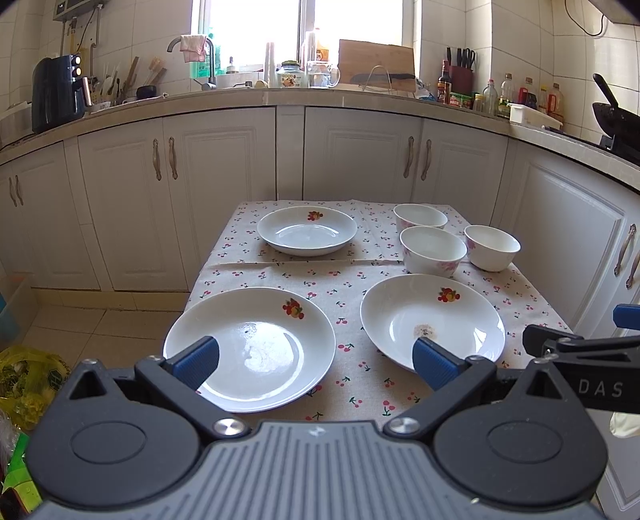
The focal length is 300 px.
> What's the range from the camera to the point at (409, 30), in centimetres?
110.2
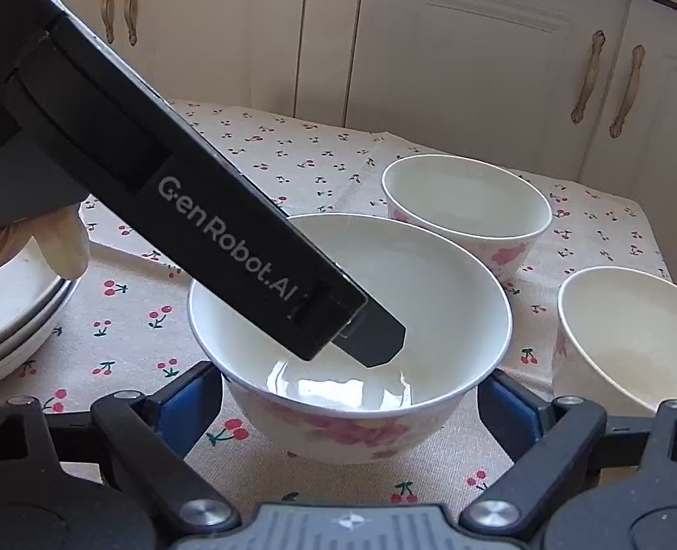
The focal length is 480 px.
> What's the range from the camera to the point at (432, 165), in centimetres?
33.2
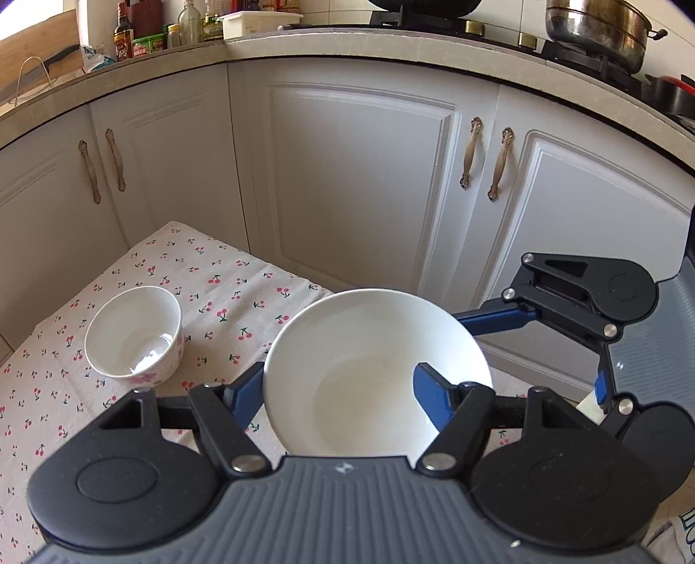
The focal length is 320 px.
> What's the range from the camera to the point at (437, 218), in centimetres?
64.5
